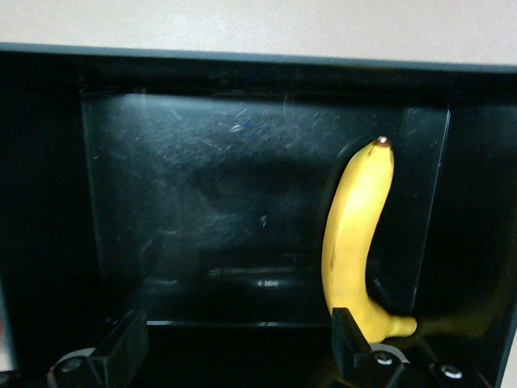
Question: Compute the depth of the banana at <355, 234> in camera coordinates. Measure in mm. Roughly is fine.
Answer: 248

Question: Lateral offset, tool tip to the banana at <355, 234> (mm)? Roughly is fine. Use signs: + is right.
Answer: +85

Question: In the tool frame, what's the up-or-down component of the offset to the banana at <355, 234> from the tool axis (mm)? Roughly is fine. Count down as positive.
Answer: -25

